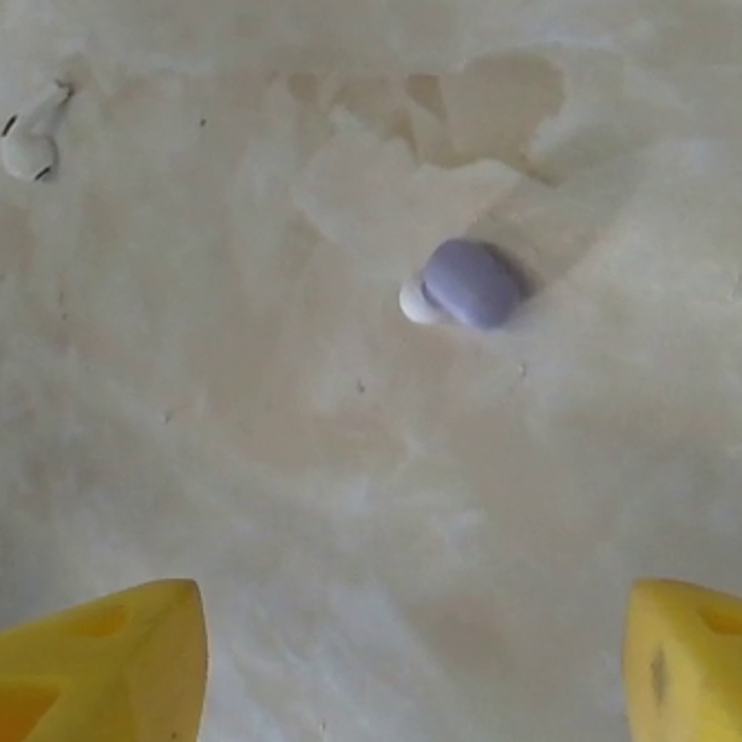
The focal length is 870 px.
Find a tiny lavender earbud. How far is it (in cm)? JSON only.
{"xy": [469, 285], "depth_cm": 17.9}
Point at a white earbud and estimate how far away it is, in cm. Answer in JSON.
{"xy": [27, 149], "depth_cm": 27.2}
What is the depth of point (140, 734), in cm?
7.4
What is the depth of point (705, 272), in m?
0.165
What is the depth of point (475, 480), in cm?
19.2
